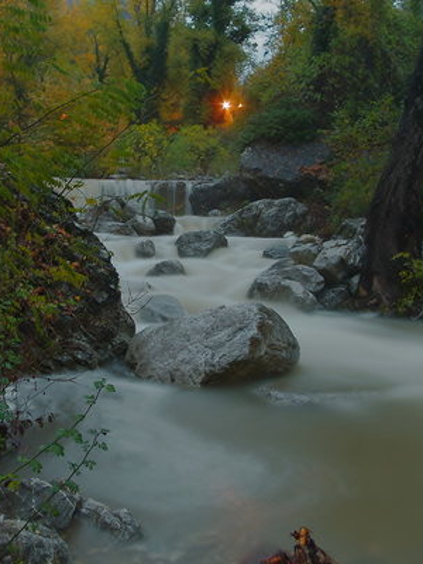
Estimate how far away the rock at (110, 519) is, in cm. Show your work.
Opposite edges: (77, 503), (142, 532)
Real size ≈ 35.4 cm
Apparent size = √((142 - 77)² + (532 - 503)²) = 71 px
Focal length ≈ 630 px
Distance from the camera = focal length · real size / apparent size = 630 · 35.4 / 71 = 314.1 cm
